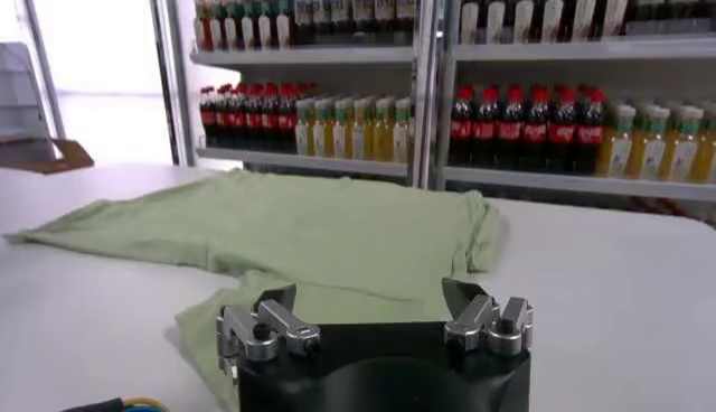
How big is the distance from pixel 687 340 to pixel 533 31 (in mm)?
667

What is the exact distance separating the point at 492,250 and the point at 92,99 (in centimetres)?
294.8

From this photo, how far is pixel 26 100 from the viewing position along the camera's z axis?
256.7 centimetres

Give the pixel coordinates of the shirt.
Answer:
[279,235]

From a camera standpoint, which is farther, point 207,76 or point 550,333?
point 207,76

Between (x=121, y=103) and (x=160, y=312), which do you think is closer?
(x=160, y=312)

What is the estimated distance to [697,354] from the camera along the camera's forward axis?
10.74 inches

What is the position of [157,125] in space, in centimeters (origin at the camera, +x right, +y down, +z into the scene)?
(-132.3, -54.3, 238.1)

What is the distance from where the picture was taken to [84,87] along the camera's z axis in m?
2.458

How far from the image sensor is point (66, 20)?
7.562 feet

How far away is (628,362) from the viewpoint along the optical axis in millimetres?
265

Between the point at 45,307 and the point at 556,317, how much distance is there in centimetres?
42.7

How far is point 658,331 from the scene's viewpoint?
0.292 m

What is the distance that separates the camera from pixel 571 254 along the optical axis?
390 mm

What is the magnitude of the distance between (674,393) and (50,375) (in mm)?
413

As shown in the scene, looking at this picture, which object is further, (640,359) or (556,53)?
(556,53)

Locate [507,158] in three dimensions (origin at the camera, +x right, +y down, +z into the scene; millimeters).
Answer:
(321, -114, 818)

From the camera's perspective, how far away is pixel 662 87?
0.864m
